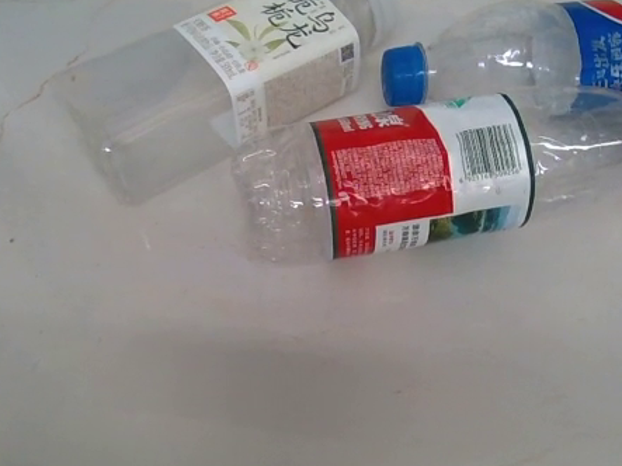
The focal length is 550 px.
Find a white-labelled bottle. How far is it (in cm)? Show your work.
Position in the image: (407, 177)
Endpoints: (468, 99), (490, 230)
Size in pixels = √((490 - 468)² + (230 - 99)²) = 133 px
Actual size ≈ 6.0 cm
Depth = focal length · actual size / size in pixels = 550 · 6.0 / 133 = 24.8 cm
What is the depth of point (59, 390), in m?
0.244
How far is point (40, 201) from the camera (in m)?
0.296
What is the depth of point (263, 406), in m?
0.239
